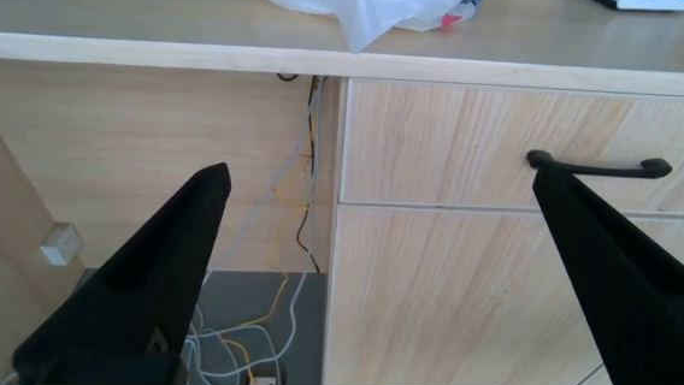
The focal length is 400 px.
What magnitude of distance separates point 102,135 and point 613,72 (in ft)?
3.104

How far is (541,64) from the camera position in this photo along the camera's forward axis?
27.2cm

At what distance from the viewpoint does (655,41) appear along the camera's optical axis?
1.062 ft

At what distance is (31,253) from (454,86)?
1142 millimetres

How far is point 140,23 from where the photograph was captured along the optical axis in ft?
0.920

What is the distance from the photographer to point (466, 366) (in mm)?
605

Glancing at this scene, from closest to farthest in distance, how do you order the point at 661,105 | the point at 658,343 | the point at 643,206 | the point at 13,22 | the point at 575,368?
the point at 658,343 → the point at 13,22 → the point at 661,105 → the point at 643,206 → the point at 575,368

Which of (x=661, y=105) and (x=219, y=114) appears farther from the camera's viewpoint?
(x=219, y=114)

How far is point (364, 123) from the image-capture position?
1.002 ft

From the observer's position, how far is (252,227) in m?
1.087

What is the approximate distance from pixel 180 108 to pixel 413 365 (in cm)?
67.0

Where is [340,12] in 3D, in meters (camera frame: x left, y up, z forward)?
(0.001, 0.119, 0.260)

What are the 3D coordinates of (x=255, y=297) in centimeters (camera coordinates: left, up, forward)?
(24.7, -30.2, 114.4)

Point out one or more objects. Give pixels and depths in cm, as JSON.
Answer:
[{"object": "drawer", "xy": [477, 142], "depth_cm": 31.9}]

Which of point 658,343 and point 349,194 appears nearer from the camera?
point 658,343

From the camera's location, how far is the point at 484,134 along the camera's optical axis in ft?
1.029

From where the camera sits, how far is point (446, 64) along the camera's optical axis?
10.59 inches

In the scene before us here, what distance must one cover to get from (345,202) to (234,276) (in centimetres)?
91.9
